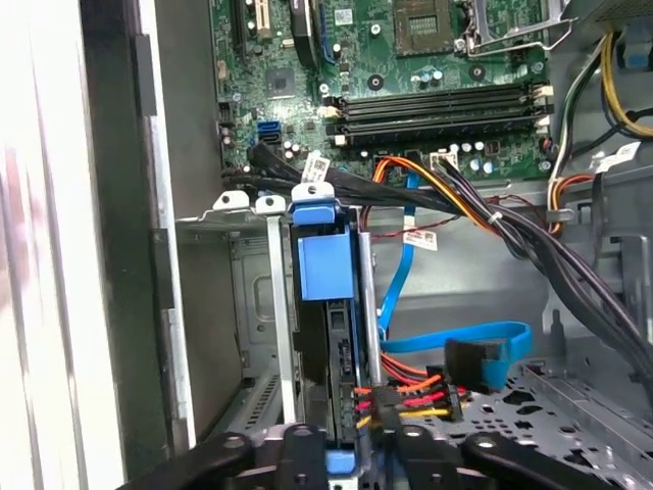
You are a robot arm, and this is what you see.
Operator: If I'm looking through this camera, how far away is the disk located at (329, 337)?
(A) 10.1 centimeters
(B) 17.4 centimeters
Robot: B
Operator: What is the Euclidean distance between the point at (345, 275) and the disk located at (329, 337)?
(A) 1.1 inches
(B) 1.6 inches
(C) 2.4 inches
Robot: A
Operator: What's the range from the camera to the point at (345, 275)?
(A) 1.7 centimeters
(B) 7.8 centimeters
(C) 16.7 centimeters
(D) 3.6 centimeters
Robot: C
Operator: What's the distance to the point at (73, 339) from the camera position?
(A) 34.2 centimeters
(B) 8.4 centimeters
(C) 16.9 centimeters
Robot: A
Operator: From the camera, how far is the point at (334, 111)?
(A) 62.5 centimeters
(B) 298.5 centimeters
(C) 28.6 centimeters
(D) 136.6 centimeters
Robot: C
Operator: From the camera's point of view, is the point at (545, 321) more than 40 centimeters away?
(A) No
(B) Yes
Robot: A
